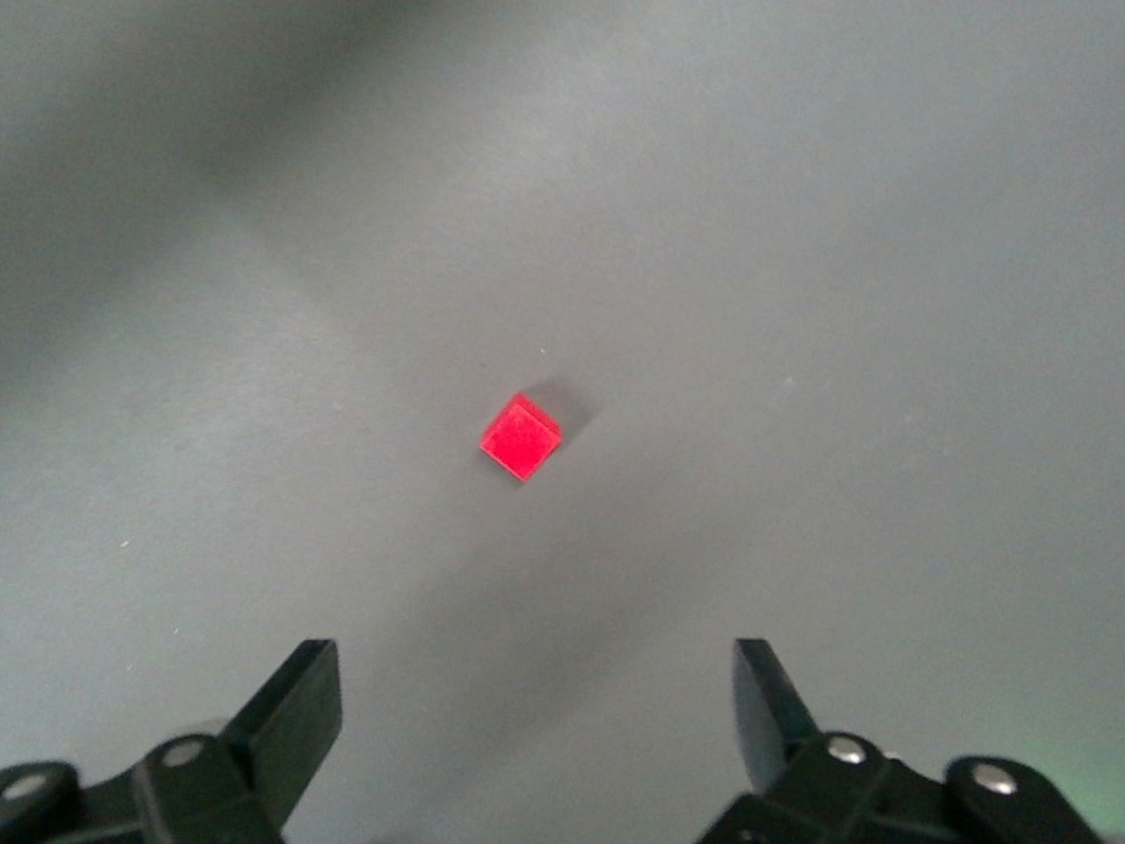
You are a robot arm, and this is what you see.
With the gripper opened to 0.02 meters, will the red cube @ (521, 438) fit between the fingers?
Nope.

What's the z-distance of the red cube @ (521, 438) from the camera? No need to be exact.
0.42 meters.

